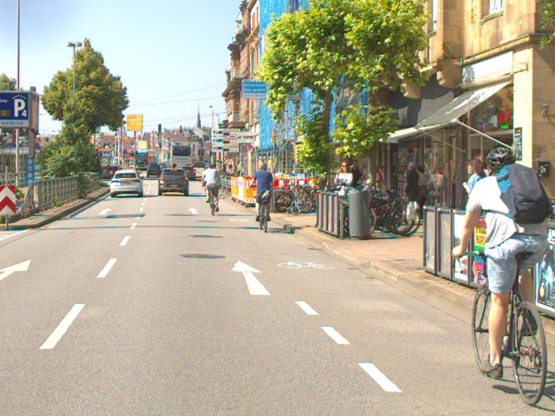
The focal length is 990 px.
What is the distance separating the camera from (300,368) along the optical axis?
825cm

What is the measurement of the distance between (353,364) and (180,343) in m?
1.68

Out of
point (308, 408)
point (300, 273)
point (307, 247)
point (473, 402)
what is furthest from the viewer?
point (307, 247)

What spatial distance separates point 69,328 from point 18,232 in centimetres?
1578

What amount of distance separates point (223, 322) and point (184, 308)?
1.07 m

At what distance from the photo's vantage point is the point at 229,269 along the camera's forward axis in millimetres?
15831

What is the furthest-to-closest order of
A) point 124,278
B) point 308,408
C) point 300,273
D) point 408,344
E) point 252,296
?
point 300,273
point 124,278
point 252,296
point 408,344
point 308,408

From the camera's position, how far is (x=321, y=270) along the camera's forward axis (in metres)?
16.4

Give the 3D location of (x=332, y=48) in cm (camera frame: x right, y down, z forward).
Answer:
(139, -388, 2547)

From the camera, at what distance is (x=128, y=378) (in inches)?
295

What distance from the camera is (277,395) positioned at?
23.2 ft

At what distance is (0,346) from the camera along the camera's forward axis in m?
8.85

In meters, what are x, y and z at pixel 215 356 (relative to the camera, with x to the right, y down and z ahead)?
(-0.52, 1.19, 8.40)

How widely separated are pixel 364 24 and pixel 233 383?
59.6 feet

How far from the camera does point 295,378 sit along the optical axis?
767 centimetres

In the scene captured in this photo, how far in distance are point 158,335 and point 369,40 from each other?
650 inches

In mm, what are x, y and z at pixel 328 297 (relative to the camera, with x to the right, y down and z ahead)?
(632, 1079, 12721)

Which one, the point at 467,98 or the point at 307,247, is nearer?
the point at 307,247

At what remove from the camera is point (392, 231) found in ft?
77.8

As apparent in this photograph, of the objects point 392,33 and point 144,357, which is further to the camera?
point 392,33

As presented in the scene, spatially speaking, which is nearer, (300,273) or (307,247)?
(300,273)

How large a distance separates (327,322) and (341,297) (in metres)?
2.26

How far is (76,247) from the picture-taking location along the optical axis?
19.7 meters
